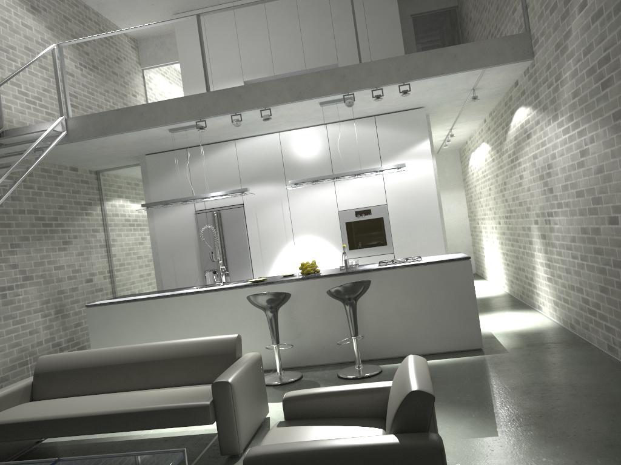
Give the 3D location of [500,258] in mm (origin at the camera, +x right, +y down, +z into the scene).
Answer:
(3361, 468, 9539)

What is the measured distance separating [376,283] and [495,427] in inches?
93.7

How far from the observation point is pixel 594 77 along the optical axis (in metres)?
4.30

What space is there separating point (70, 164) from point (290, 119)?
11.6 ft

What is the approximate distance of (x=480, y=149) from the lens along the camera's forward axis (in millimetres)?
9955

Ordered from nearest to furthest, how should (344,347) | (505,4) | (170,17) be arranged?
(344,347)
(505,4)
(170,17)

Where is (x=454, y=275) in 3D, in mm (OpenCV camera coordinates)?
(1504, 453, 5616)

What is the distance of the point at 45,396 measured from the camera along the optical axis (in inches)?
175

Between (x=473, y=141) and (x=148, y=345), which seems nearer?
(x=148, y=345)

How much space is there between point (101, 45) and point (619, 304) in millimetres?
9184

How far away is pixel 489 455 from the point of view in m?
3.14

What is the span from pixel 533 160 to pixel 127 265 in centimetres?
639

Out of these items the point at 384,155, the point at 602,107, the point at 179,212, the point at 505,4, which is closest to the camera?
the point at 602,107

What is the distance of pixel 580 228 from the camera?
513 centimetres

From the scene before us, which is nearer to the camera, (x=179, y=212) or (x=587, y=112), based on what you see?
(x=587, y=112)

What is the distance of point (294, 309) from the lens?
5895mm

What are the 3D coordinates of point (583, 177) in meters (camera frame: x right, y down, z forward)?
(2.46, -0.50, 4.86)

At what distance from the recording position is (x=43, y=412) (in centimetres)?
385

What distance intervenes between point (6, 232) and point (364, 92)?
4.76 metres

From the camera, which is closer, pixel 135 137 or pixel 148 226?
pixel 135 137

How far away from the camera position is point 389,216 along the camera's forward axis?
759 cm

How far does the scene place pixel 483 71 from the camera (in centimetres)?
605

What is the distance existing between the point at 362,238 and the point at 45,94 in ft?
16.8
